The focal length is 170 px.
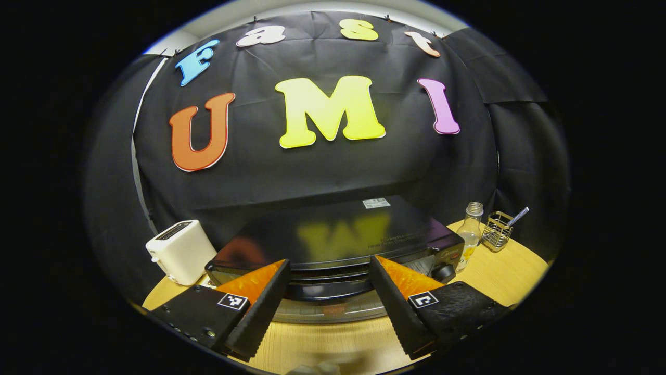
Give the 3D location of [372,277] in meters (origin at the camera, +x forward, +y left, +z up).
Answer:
(0.125, -0.037, -0.086)

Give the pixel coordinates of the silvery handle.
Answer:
(328, 311)

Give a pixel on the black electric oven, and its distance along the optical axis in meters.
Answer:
(338, 234), 0.200 meters

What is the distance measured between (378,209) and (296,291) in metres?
0.186

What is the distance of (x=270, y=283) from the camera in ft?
0.314

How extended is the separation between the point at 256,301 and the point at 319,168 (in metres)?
0.423

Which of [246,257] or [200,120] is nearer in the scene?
[246,257]

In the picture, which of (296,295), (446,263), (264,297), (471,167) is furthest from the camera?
(471,167)

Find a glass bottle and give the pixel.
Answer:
(470, 232)

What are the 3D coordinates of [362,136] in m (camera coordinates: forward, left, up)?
(0.473, -0.095, 0.190)

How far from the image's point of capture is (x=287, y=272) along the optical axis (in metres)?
0.130

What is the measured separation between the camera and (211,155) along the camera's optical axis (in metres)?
0.414

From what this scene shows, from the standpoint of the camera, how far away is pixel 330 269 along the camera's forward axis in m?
0.139

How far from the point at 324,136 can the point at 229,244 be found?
399 mm

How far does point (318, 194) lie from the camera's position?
46.6 centimetres

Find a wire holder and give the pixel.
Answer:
(497, 229)

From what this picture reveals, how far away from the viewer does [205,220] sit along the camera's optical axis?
1.399 feet

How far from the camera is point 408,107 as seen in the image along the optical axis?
47.2 cm

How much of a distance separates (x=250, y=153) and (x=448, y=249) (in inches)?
20.15

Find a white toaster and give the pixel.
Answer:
[179,250]

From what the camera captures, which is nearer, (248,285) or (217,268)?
(248,285)

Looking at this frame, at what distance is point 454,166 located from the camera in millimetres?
508
